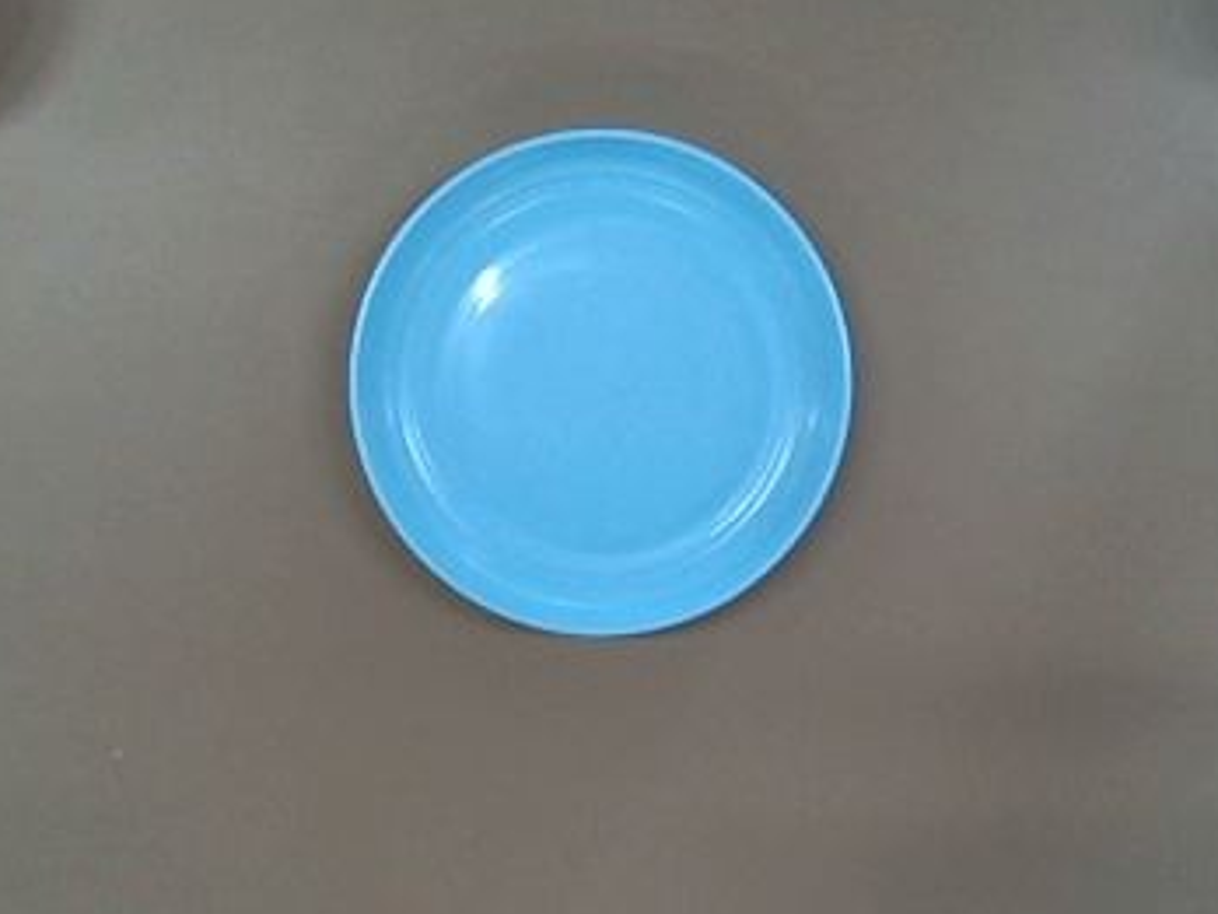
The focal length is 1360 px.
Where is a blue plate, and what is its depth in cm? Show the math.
Location: (600, 383)
Opposite edges: (421, 204), (778, 561)
Span in pixels = √((778 - 421)² + (561 - 204)²) = 505 px
Real span ≈ 20.2 cm
Depth = focal length × real span / span in pixels = 1360 × 20.2 / 505 = 54.4 cm
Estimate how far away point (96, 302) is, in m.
0.556
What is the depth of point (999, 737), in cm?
58.2
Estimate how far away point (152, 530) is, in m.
0.571
